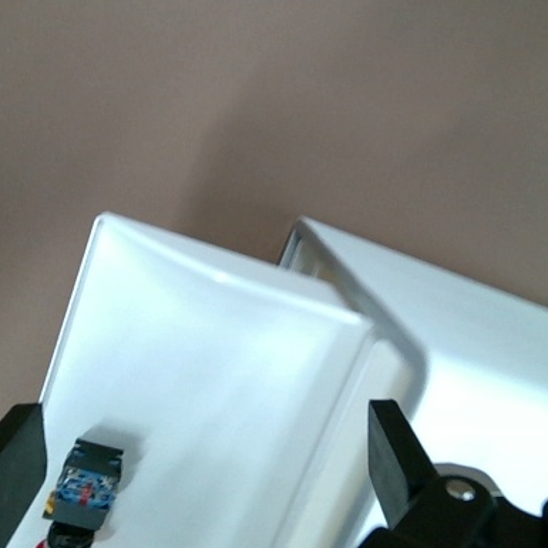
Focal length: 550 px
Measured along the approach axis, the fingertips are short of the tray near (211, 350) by 18.3 centimetres.
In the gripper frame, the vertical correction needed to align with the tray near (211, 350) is 5.1 centimetres down.
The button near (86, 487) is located 21.9 centimetres from the end effector's fingertips.
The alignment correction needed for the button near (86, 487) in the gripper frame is 8.3 centimetres to the left and 12.8 centimetres down.
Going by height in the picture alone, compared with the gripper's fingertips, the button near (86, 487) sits lower.
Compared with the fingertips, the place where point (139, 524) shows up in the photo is lower.
